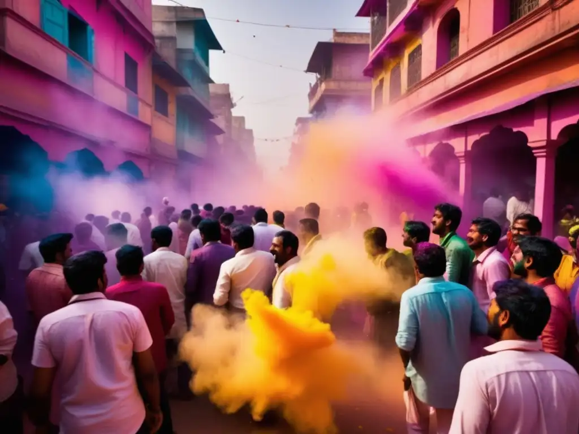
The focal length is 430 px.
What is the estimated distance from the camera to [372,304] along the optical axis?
468 centimetres

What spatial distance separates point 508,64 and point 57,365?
941 centimetres

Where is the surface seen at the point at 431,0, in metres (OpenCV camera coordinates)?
(4.10, -6.27, 12.40)

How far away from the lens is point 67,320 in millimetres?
2279

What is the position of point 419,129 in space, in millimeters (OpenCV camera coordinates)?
(4242, -2856, 14016)

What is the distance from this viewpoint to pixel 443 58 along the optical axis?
41.3ft

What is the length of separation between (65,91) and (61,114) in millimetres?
579

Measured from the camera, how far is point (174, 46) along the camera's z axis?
2217cm

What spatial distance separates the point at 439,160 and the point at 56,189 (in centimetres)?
1115

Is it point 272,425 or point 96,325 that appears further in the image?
point 272,425

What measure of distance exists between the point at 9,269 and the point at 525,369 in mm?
7486

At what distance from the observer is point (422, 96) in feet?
44.2

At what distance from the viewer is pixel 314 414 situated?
12.3ft

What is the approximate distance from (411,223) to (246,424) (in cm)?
261

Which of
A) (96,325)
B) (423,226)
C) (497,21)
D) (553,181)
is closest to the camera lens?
(96,325)

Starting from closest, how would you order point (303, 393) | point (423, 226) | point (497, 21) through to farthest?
point (303, 393) < point (423, 226) < point (497, 21)

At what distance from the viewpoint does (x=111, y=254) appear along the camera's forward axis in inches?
193

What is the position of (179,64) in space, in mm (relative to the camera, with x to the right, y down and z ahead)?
(-5912, -8222, 23047)

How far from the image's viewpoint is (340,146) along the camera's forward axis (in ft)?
59.3

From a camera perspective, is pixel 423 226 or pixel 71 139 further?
pixel 71 139

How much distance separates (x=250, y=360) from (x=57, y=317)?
201cm

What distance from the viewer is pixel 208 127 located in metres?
29.0
